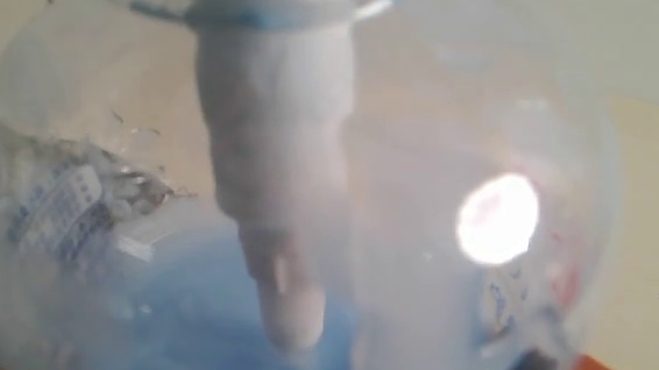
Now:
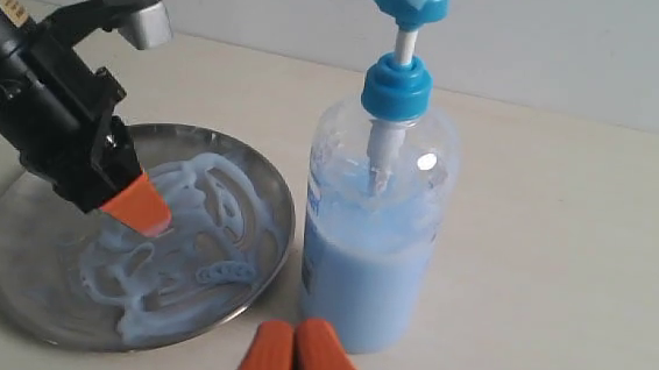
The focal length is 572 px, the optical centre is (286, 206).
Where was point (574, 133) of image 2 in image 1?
[657, 131]
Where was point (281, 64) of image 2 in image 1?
hidden
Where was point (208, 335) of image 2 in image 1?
out of view
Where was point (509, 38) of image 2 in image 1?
out of view
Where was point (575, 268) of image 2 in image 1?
out of view
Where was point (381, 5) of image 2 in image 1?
out of view
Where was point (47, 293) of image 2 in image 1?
out of view
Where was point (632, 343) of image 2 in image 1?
out of view
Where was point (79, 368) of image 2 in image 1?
out of view
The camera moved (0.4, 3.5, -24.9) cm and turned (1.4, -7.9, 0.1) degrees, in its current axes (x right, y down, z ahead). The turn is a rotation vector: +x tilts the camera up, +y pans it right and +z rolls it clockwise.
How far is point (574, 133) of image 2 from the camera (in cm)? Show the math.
Same point in image 1: (657, 131)
Lens distortion: small
Corrected for the turn = (657, 131) rotated by (-1.4, 7.9, -0.1) degrees = (779, 137)
Shift in x = 779 - 574 = 205 px
Pixels from centre = 779 - 286 = 493 px
Depth = (focal length * move right - pixels from centre * move ahead) / shift = (572 * 0.4 - 493 * (-24.9)) / 205 = (228.8 - (-12275.7)) / 205 = 12504.5 / 205 = 61.0 cm
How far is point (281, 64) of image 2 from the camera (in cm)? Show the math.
Same point in image 1: hidden, so can't triangulate
Estimated depth ~ 69.5 cm
